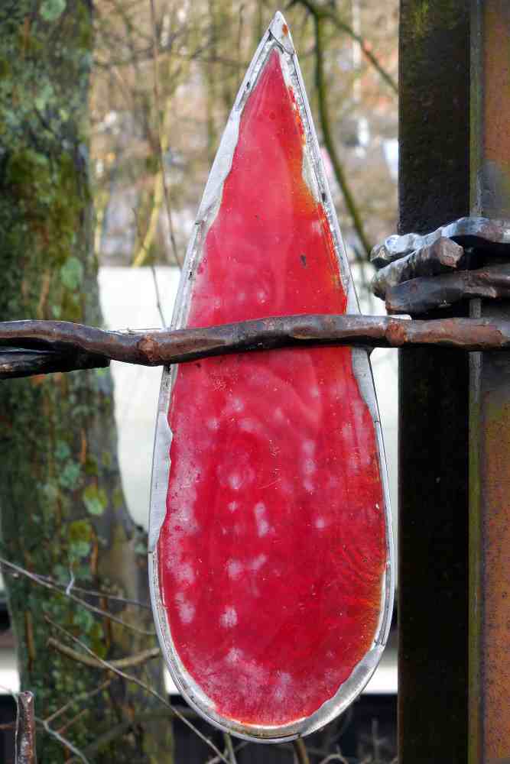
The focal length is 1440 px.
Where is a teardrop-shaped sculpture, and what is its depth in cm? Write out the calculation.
Position in the image: (267, 447)
Edge pixels: (272, 741), (277, 14)
Size in pixels = sqrt((277 - 272)^2 + (741 - 14)^2) = 727 px
Real size: about 32.0 cm
Depth = focal length * real size / size in pixels = 1440 * 32.0 / 727 = 63.4 cm
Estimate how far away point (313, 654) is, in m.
0.632
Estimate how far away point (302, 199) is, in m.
0.649
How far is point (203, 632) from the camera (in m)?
0.628
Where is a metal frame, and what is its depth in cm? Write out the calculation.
Position in the image: (170, 377)
Edge pixels: (261, 740), (277, 13)
Size in pixels = sqrt((277 - 261)^2 + (740 - 13)^2) = 727 px
Real size: about 32.0 cm
Depth = focal length * real size / size in pixels = 1440 * 32.0 / 727 = 63.4 cm
